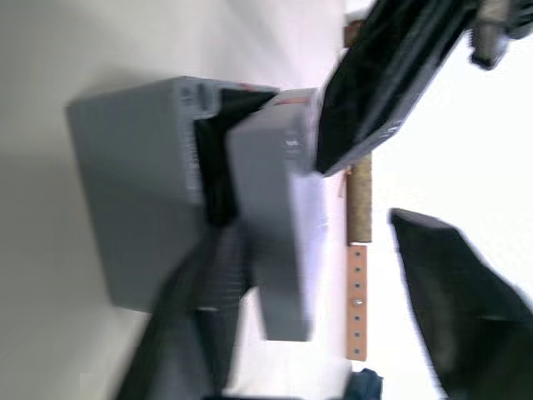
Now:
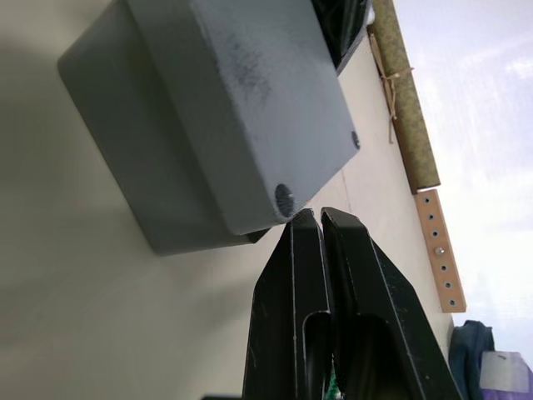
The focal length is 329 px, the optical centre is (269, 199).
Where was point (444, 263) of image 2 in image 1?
[358, 314]
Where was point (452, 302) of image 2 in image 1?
[356, 351]
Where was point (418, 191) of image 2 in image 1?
[352, 243]
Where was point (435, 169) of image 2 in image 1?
[370, 228]
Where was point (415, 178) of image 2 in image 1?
[353, 232]
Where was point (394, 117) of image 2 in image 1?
[348, 172]
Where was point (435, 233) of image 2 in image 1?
[357, 285]
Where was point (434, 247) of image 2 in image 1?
[353, 297]
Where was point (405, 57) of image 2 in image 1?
hidden
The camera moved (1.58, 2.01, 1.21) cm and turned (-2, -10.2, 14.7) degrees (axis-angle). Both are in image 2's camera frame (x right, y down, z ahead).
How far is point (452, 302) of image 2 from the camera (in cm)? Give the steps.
In image 1: (356, 351)
Lens distortion: small
Corrected for the turn = (356, 351) rotated by (2, 10.2, -14.7) degrees = (458, 312)
Disparity in y = 312 - 302 = 10 px
Pixels from centre = 312 - 199 = 113 px
Depth = (focal length * move down - pixels from centre * move ahead) / disparity = (329 * 2.01 - 113 * 1.21) / 10 = (661.29 - 136.73) / 10 = 524.56 / 10 = 52.5 cm
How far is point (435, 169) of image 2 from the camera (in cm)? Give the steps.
In image 1: (370, 228)
Lens distortion: small
Corrected for the turn = (370, 228) rotated by (2, 10.2, -14.7) degrees = (441, 182)
Disparity in y = 182 - 169 = 13 px
Pixels from centre = 182 - 199 = -17 px
Depth = (focal length * move down - pixels from centre * move ahead) / disparity = (329 * 2.01 - (-17) * 1.21) / 13 = (661.29 - (-20.57)) / 13 = 681.86 / 13 = 52.5 cm
